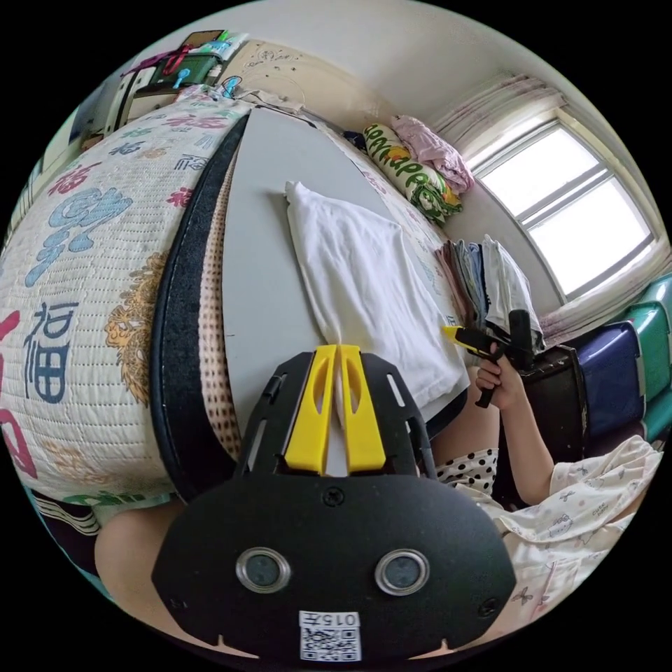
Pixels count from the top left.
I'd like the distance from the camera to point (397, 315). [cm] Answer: around 30.8 cm
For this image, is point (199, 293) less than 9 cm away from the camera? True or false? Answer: false
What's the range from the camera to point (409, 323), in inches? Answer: around 12.7 in
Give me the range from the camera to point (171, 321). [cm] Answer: around 14.2 cm
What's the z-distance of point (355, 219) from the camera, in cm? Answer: around 33.3 cm
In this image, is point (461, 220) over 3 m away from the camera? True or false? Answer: false
